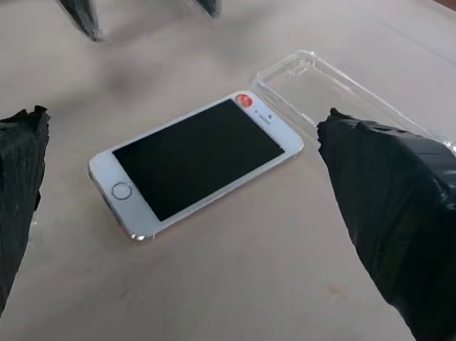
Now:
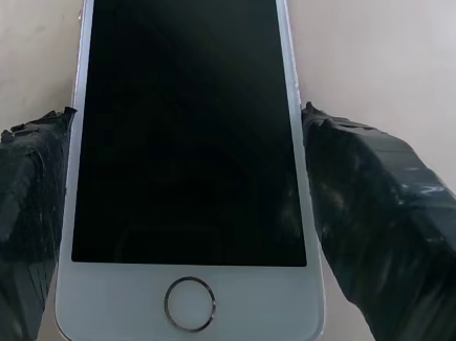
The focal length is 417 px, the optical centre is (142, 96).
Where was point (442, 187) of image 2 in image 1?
on the gripper
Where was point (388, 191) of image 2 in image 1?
on the gripper
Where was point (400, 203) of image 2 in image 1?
on the gripper
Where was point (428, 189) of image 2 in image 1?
on the gripper
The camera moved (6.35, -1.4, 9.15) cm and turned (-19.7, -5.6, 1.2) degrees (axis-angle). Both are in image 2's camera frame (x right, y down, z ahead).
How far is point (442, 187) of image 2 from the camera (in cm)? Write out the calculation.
In image 1: it moves with the camera, so can't triangulate
Depth by eye ≈ 6.1 cm
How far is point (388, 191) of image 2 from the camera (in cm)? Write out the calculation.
In image 1: it moves with the camera, so can't triangulate
Depth by eye ≈ 6.2 cm
